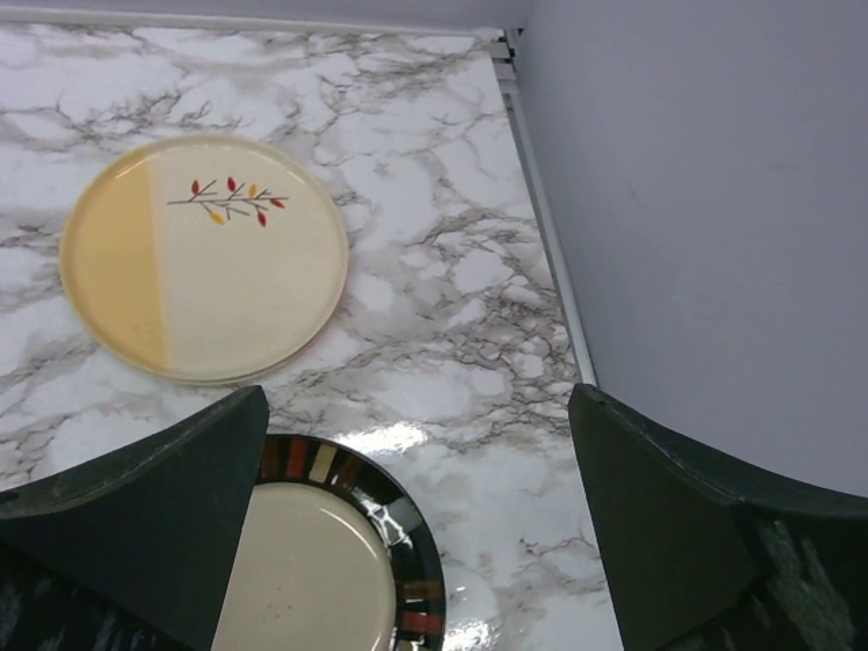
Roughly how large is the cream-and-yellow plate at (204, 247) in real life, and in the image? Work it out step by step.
Actual size ≈ 20.7 cm
Edges: (73, 213), (336, 301)
Size in the image = √((336 − 73)² + (301 − 213)²) = 277 px
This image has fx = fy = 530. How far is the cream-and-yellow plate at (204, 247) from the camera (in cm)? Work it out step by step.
Depth = focal length × actual size ÷ size in the image = 530 × 20.7 ÷ 277 = 39.6 cm
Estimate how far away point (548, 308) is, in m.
0.49
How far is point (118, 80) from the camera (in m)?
0.46
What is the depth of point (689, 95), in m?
0.37
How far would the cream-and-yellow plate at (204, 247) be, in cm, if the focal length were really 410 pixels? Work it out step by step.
Depth = focal length × actual size ÷ size in the image = 410 × 20.7 ÷ 277 = 30.6 cm
